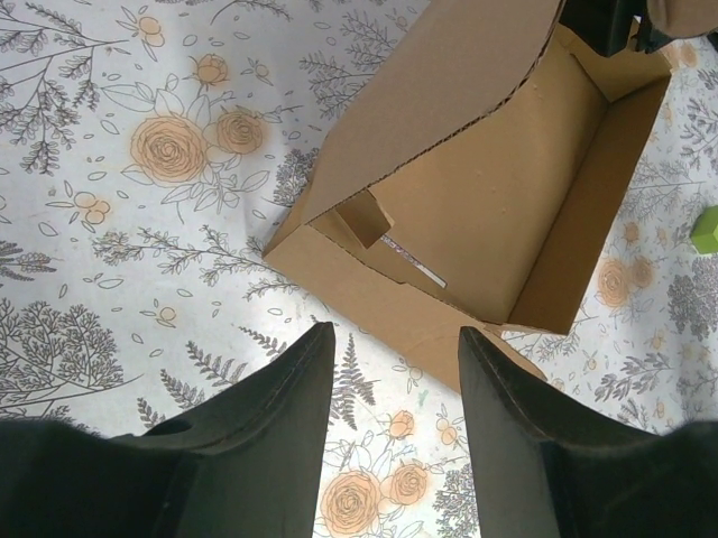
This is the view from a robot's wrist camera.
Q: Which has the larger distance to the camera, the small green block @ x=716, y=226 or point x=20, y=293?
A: the small green block @ x=716, y=226
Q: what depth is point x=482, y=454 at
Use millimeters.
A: 101 millimeters
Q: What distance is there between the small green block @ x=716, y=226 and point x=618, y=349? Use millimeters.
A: 174 millimeters
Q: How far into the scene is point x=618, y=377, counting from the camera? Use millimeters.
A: 399 millimeters
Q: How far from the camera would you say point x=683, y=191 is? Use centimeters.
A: 46.6 centimeters
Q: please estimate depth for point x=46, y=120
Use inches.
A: 10.3 inches
